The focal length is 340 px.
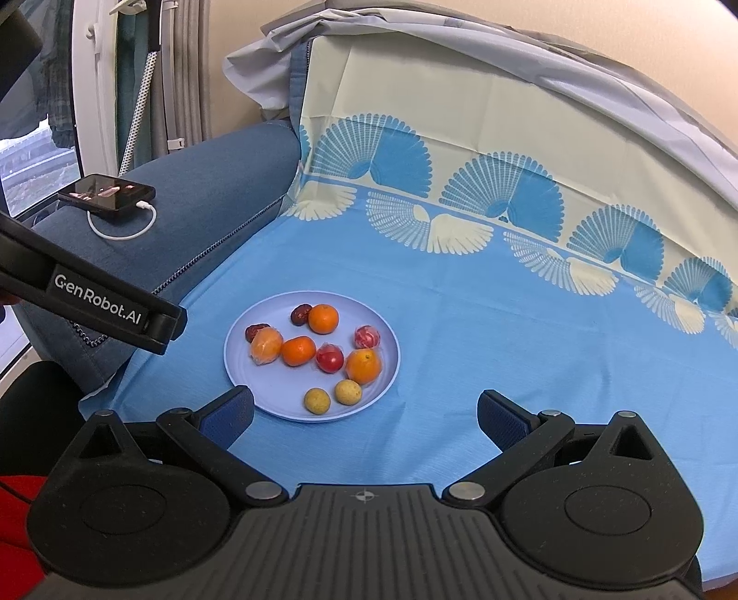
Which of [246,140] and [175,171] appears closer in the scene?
[175,171]

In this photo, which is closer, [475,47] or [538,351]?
[538,351]

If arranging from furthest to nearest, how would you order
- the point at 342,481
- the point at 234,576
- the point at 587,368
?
the point at 587,368 > the point at 342,481 > the point at 234,576

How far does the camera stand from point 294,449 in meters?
0.305

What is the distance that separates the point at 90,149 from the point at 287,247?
88.6 centimetres

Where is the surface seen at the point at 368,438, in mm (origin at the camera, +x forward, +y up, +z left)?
(322, -126, -2)

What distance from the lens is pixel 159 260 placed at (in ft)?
1.264

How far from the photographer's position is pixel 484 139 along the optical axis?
620mm

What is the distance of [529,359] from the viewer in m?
0.427

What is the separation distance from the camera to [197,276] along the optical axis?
1.542 feet

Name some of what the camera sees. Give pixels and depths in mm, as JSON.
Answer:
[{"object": "mandarin", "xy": [299, 351], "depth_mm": 368}, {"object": "orange", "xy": [363, 366], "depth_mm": 361}, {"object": "wrapped red fruit", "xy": [330, 359], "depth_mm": 371}]

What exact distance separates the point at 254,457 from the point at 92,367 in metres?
0.205

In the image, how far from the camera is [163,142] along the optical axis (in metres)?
0.764

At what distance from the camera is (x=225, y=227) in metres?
0.515

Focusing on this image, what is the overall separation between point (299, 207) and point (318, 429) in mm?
513

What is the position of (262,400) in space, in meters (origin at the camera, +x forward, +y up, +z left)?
(0.340, -0.095, 0.109)

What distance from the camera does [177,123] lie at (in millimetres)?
747

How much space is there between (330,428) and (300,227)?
1.399ft
